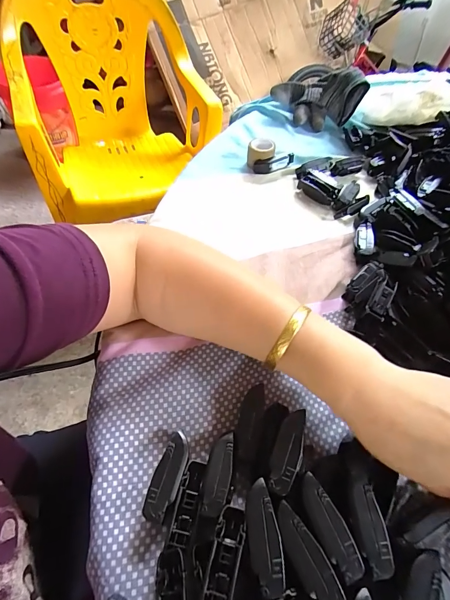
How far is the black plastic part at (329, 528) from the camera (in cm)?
19.3
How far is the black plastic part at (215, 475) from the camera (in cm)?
21.6
